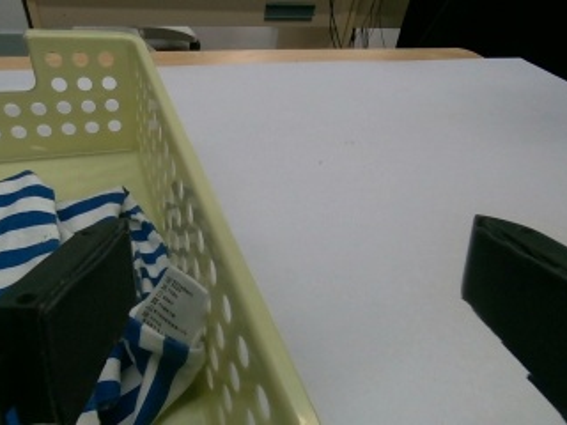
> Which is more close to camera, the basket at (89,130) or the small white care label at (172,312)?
the small white care label
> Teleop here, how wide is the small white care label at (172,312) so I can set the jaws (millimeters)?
roughly 23 mm
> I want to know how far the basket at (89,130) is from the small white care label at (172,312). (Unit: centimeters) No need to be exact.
roughly 18 cm
